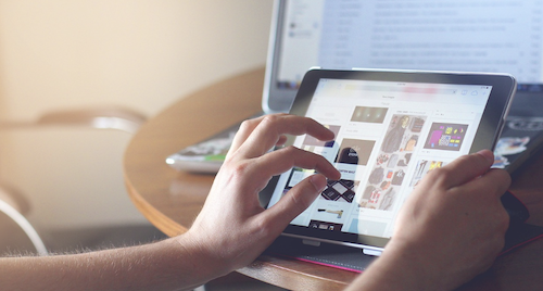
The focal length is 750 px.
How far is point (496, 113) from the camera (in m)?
0.589
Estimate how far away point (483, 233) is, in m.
0.529
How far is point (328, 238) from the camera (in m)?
0.586
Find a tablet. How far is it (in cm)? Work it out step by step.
Location: (387, 143)
Endpoints: (269, 206), (500, 74)
Size in the image = √((500 − 269)² + (206 − 74)²) = 266 px
Physical size ≈ 21.5 cm
Distance from the camera = focal length × physical size / size in the image = 750 × 21.5 / 266 = 60.6 cm
